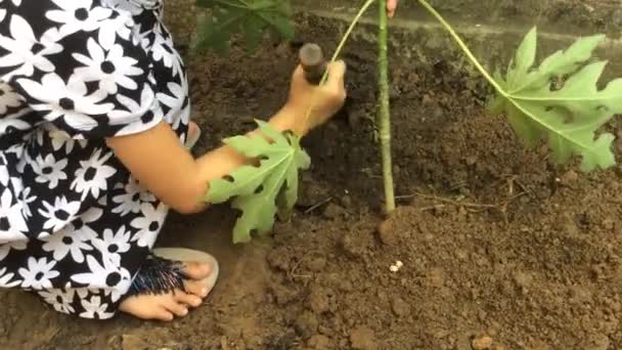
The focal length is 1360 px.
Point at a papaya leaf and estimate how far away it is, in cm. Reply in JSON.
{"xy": [561, 101], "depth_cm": 136.7}
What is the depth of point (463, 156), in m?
1.627
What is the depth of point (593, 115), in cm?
137.0
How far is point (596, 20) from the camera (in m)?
1.642
